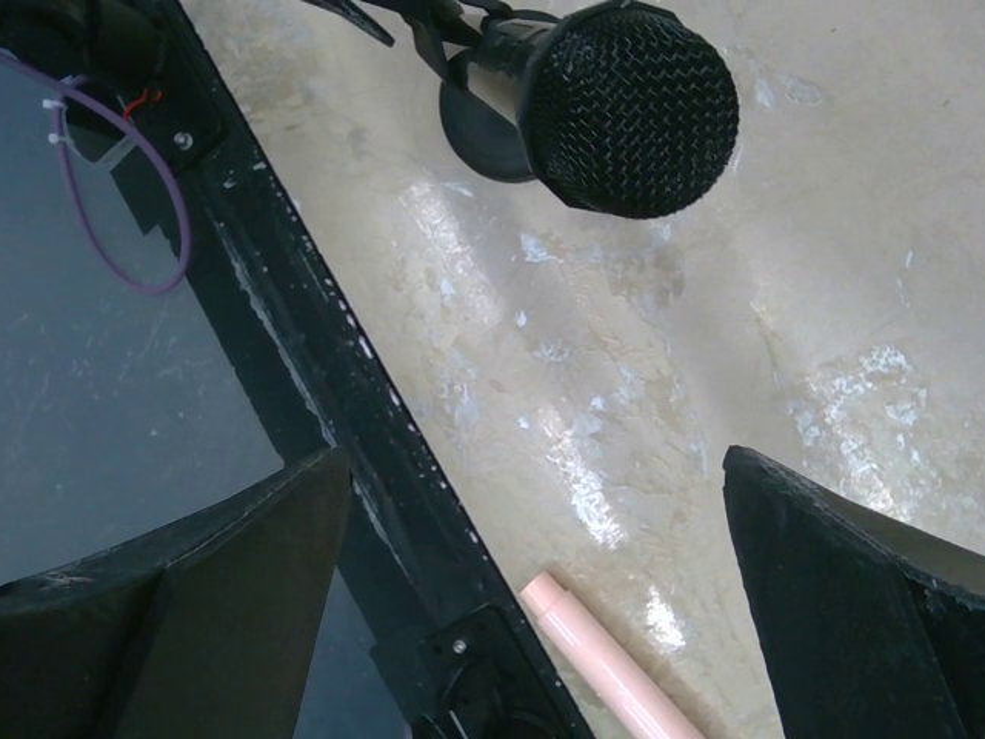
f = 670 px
For an observer way out past the pink tube at (605, 668) and the microphone at (587, 96), facing the camera, which would be the background object, the microphone at (587, 96) or the pink tube at (605, 668)?

the microphone

If a horizontal line sweeps up the photo from its bottom edge, which would it touch first, the microphone at (587, 96) or the pink tube at (605, 668)?

the pink tube

